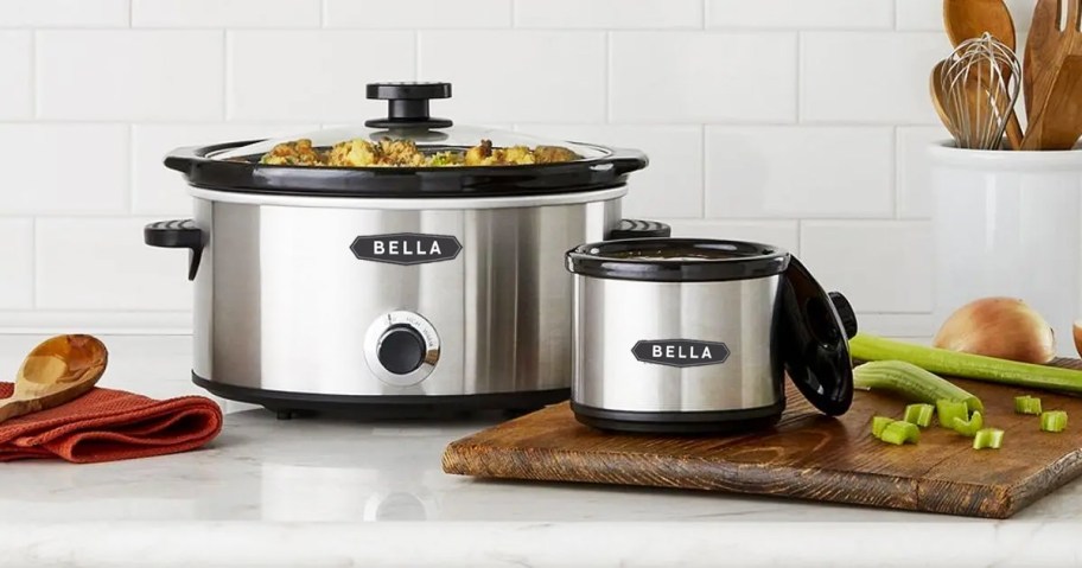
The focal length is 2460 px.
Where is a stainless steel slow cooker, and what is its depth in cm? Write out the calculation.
Position in the image: (390, 261)
Edges: (148, 243), (664, 233)
Size in pixels = sqrt((664 - 148)^2 + (243 - 233)^2) = 516 px
True size: about 38.9 cm
Depth = focal length * true size / size in pixels = 2460 * 38.9 / 516 = 185.5 cm
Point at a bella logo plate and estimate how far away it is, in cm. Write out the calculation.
Position in the image: (406, 248)
Edges: (350, 248), (460, 248)
Size in pixels = 460 - 350 = 110 px
True size: about 8.2 cm
Depth = focal length * true size / size in pixels = 2460 * 8.2 / 110 = 183.4 cm
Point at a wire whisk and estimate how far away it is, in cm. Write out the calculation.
Position in the image: (980, 91)
Edges: (975, 148), (985, 33)
Size in pixels = sqrt((985 - 975)^2 + (148 - 33)^2) = 115 px
True size: about 10.5 cm
Depth = focal length * true size / size in pixels = 2460 * 10.5 / 115 = 224.6 cm
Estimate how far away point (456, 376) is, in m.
1.848
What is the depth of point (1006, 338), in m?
2.025
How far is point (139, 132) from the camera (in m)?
2.386
